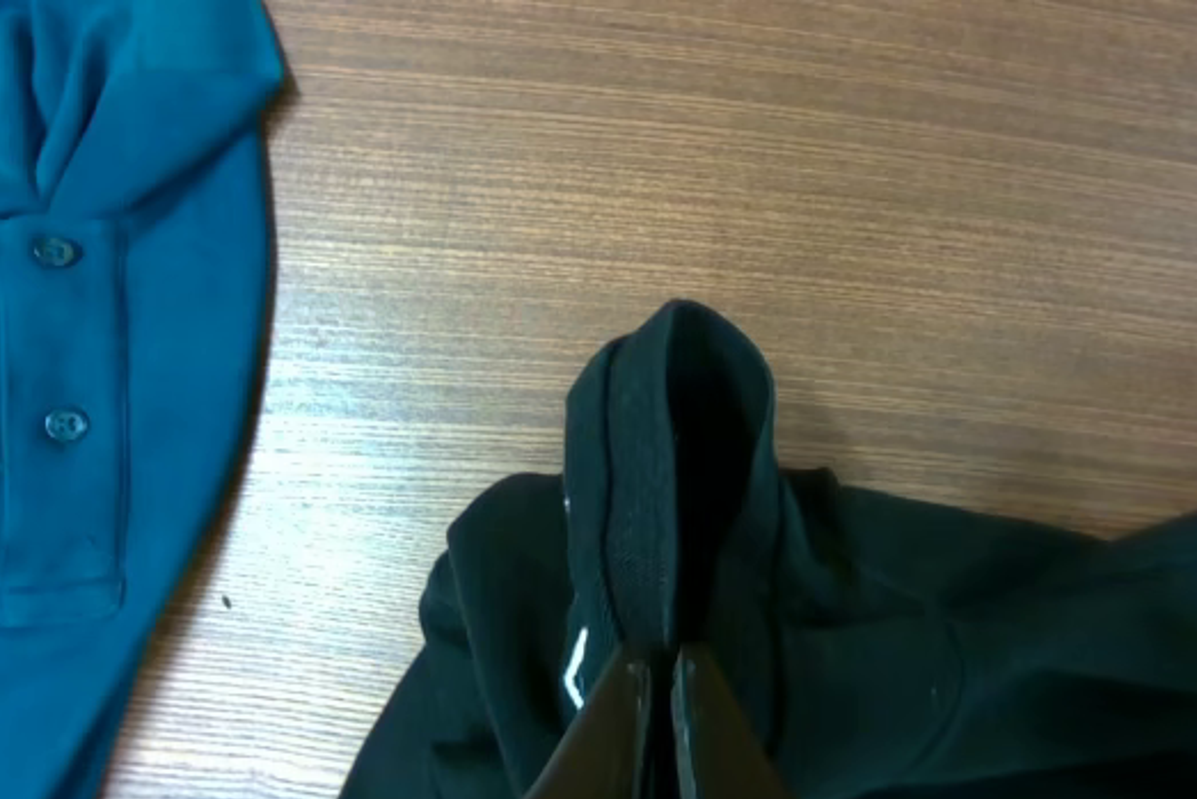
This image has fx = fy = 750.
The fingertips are 18.1cm off the table.
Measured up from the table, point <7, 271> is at 2.5cm.
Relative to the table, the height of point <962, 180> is 0.0cm.
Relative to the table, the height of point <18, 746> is 2.0cm.
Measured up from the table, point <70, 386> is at 1.7cm.
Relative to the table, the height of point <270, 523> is 0.0cm.
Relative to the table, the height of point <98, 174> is 1.8cm.
